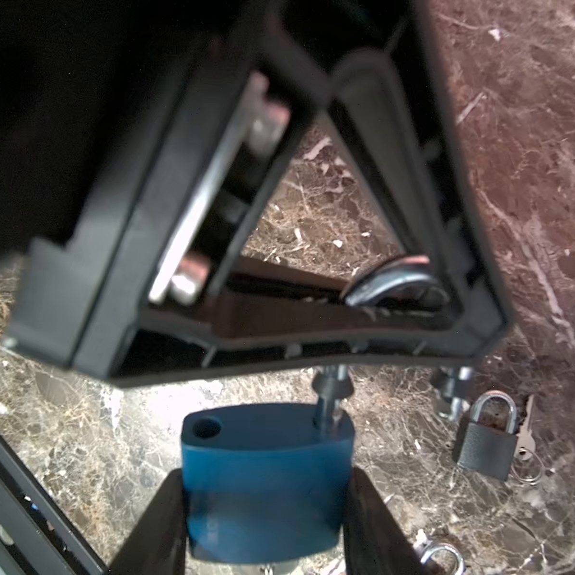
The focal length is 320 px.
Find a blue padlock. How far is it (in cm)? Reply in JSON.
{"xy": [267, 468], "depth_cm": 7.7}
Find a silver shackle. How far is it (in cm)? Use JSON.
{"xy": [493, 394], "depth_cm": 20.9}
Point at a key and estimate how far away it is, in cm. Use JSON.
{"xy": [525, 446], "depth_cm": 21.1}
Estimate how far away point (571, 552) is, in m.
0.207
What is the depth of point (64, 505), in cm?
23.8
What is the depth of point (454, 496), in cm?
21.5
